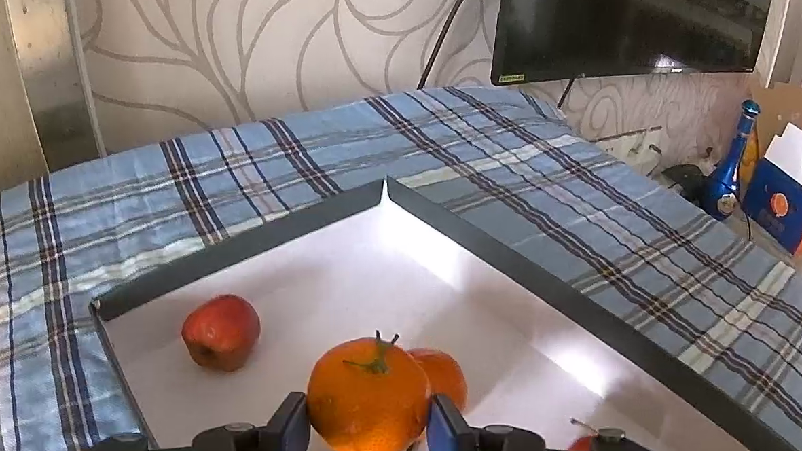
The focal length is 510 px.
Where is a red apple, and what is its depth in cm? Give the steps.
Pixel: (221, 332)
Endpoints: (188, 352), (258, 317)
Apparent size = sqrt((258 - 188)**2 + (352 - 317)**2) = 78 px
Real size ~ 3.5 cm
Distance from the camera = focal length * real size / apparent size = 510 * 3.5 / 78 = 22.9 cm
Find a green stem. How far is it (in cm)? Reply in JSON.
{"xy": [379, 360], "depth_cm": 14.1}
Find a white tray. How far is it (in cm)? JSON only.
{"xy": [506, 262], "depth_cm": 23.5}
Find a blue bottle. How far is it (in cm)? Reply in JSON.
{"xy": [735, 166], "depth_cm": 95.5}
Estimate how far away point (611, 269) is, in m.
0.290
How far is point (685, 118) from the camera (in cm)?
101.9
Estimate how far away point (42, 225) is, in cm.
29.7
